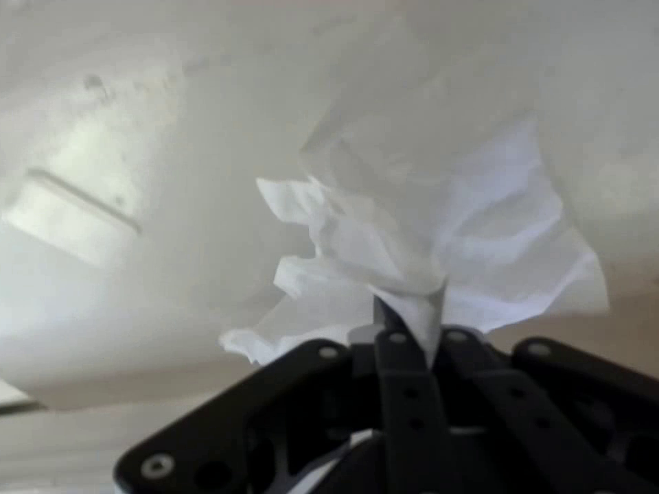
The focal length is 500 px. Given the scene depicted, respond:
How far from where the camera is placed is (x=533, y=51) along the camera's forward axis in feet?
0.537

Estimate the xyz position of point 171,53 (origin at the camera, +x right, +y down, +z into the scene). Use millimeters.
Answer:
(-52, -64, 165)

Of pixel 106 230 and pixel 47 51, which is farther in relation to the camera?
pixel 106 230

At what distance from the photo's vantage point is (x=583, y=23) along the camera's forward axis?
157mm

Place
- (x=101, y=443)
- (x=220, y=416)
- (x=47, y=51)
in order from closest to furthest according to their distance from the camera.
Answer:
(x=220, y=416), (x=47, y=51), (x=101, y=443)

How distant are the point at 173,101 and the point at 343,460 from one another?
0.459 feet

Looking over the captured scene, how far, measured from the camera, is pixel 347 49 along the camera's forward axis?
163mm

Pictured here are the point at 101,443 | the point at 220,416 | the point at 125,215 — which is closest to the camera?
the point at 220,416

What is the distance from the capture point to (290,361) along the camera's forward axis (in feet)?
0.383

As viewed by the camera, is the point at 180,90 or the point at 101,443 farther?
the point at 101,443

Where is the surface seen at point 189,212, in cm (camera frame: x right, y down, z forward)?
(-6.3, -1.5, 22.3)

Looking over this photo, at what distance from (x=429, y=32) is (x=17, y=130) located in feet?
0.510

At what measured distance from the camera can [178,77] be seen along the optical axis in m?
0.172

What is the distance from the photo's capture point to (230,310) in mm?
284

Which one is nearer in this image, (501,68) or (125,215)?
(501,68)

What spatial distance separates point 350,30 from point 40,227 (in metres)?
0.172

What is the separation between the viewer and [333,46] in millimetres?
162

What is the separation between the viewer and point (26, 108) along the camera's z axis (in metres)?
0.182

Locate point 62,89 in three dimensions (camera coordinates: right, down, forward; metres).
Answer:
(-0.095, -0.056, 0.176)

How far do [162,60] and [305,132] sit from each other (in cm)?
5.5

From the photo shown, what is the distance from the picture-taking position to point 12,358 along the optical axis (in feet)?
1.112

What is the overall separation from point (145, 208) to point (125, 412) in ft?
0.694

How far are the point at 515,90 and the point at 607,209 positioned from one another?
7.8 cm
